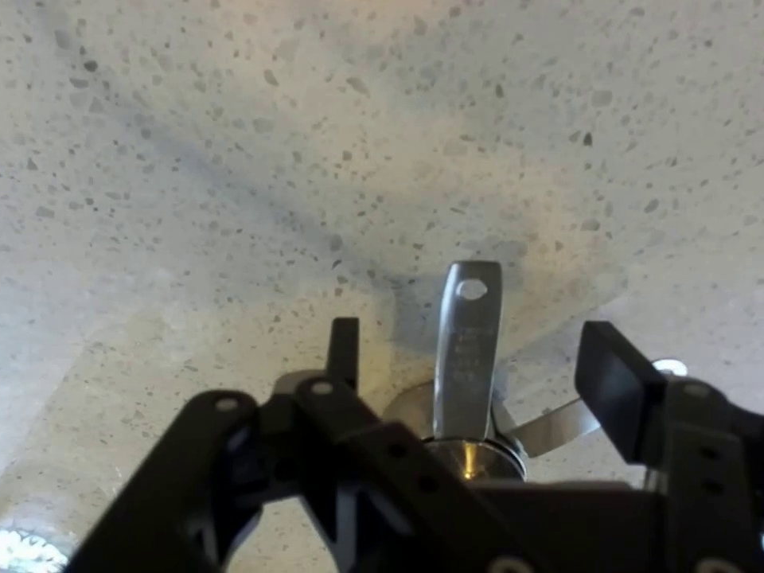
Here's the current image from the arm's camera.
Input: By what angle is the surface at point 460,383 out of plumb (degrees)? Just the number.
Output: 77
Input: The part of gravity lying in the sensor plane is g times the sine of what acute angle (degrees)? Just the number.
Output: 35
